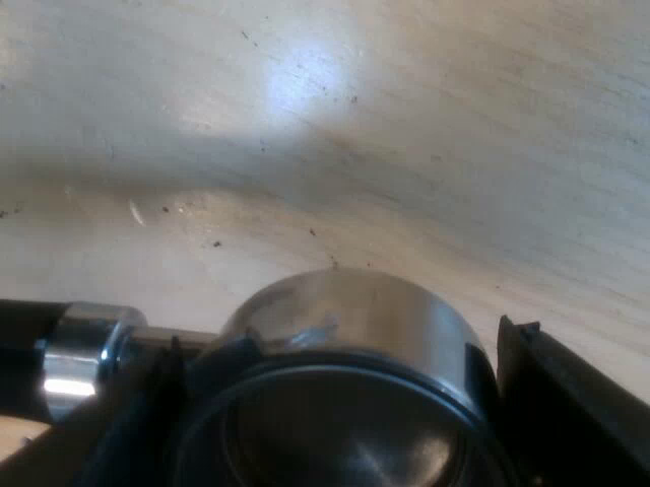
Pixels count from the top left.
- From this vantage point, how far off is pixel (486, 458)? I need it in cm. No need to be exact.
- That's 11 cm.
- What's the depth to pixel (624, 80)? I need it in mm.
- Around 192 mm.
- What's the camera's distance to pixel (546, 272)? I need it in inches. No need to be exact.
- Roughly 9 in.
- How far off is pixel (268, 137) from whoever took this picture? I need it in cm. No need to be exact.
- 21 cm from the camera.
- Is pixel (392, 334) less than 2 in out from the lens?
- No.
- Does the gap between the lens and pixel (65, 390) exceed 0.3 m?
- No.
